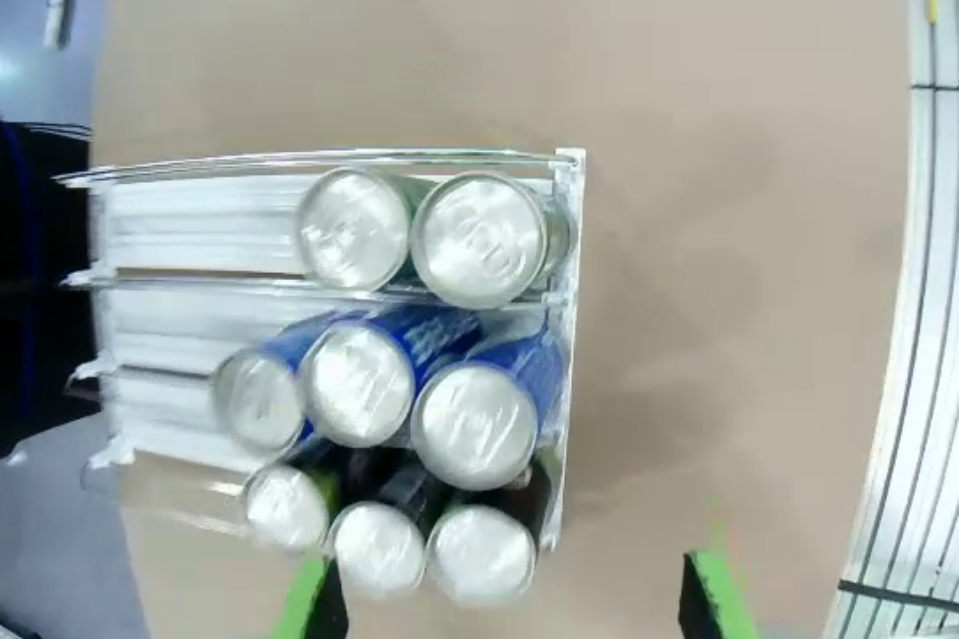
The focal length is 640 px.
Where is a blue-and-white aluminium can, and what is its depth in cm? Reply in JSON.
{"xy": [482, 411], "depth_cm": 25.5}
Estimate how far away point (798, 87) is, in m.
0.326
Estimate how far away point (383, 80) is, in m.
0.365
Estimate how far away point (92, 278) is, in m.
0.419
